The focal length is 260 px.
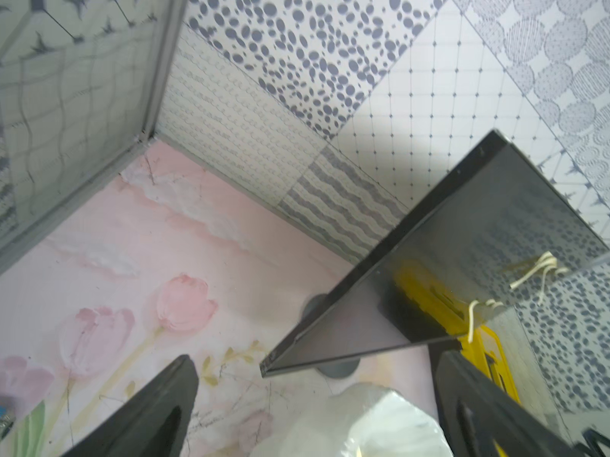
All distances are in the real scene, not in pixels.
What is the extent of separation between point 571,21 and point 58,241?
95.6 centimetres

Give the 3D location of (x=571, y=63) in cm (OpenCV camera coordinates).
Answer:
(50.0, -29.0, 44.3)

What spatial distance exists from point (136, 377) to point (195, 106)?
548 mm

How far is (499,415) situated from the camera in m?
0.06

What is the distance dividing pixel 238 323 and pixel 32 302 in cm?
31.8

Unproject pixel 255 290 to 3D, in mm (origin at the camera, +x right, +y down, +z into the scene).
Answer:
(-114, 135, 613)

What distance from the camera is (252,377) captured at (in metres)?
0.52

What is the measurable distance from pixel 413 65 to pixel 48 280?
739 mm

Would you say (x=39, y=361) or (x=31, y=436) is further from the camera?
(x=39, y=361)

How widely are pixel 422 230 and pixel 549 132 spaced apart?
564mm

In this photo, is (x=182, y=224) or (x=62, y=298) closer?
(x=62, y=298)

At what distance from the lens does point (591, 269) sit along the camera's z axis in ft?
2.49

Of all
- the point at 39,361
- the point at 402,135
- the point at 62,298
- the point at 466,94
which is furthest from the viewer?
the point at 402,135

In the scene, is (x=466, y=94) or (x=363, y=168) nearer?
(x=466, y=94)

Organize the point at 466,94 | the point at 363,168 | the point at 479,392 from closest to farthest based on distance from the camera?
the point at 479,392 → the point at 466,94 → the point at 363,168

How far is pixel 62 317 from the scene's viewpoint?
0.42 m

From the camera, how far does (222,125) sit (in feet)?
2.16

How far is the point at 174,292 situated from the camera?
1.703ft

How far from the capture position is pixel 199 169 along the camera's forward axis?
2.344 feet

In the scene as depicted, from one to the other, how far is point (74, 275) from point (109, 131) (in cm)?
26.3

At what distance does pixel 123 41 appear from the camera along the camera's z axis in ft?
1.42

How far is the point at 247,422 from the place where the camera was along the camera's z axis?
0.47 meters

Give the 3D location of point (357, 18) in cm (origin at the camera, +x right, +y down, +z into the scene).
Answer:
(10.1, -37.0, 46.8)
